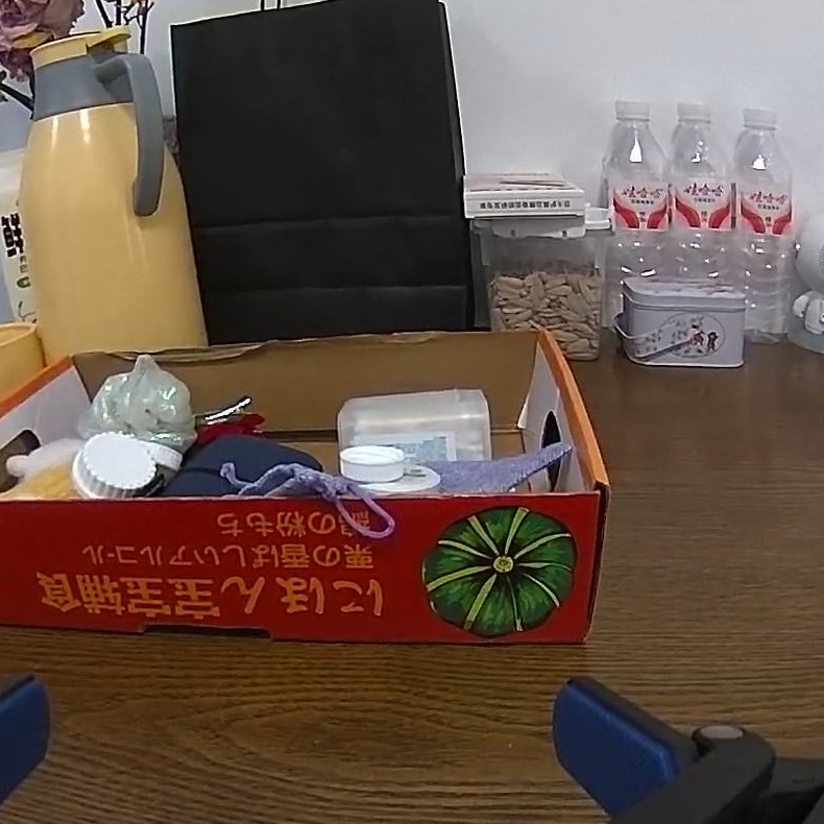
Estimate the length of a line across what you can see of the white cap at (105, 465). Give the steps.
True span: about 4.2 cm
Opposite edges: (72, 465), (156, 465)
Apparent span = 156 - 72 = 84 px
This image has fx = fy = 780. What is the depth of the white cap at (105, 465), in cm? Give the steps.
Depth = focal length * true span / apparent span = 780 * 4.2 / 84 = 39.0 cm
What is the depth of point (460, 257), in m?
0.631
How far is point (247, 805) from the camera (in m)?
0.247
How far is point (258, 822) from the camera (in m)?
0.239
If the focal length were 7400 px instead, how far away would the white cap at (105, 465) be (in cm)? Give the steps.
Depth = focal length * true span / apparent span = 7400 * 4.2 / 84 = 370.0 cm
